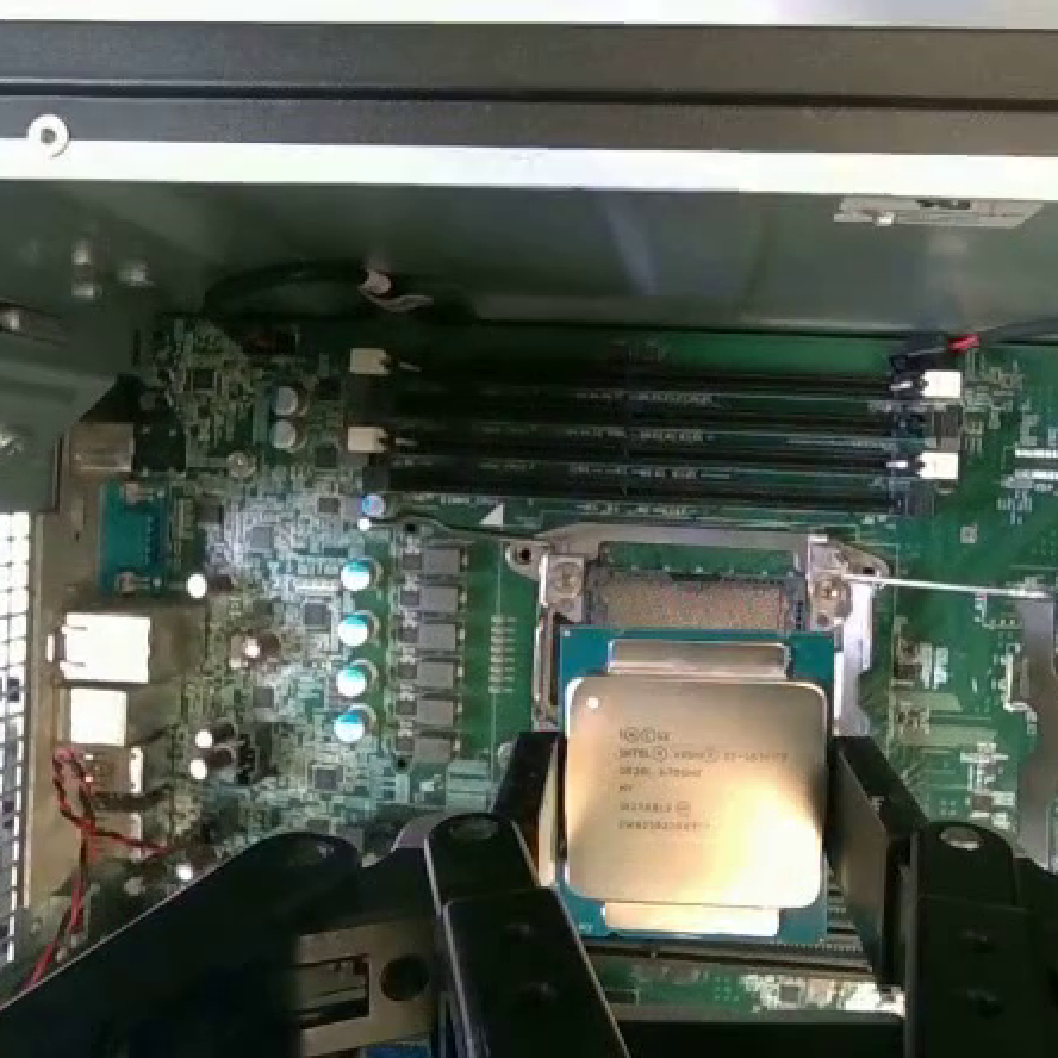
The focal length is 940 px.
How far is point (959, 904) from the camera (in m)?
0.090
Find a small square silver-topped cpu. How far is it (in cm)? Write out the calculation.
Location: (696, 778)
Edges: (692, 903), (698, 679)
Span in pixels = √((698 - 692)² + (903 - 679)²) = 224 px
Actual span ≈ 3.4 cm
Distance from the camera = focal length · actual span / span in pixels = 940 · 3.4 / 224 = 14.3 cm
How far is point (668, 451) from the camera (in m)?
0.256
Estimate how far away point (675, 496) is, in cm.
25.7
